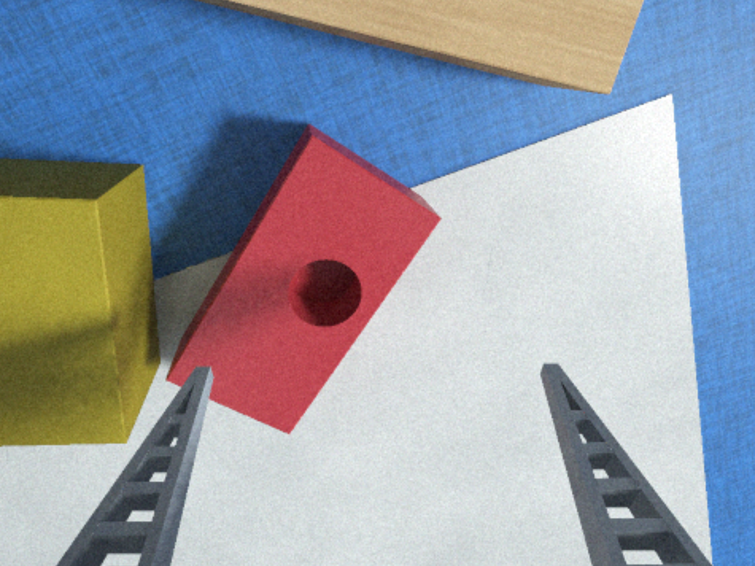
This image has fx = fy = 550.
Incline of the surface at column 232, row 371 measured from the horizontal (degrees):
0
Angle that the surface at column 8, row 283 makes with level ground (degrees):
0
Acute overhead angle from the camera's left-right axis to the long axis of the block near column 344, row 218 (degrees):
56
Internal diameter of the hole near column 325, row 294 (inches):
1
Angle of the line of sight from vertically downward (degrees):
24
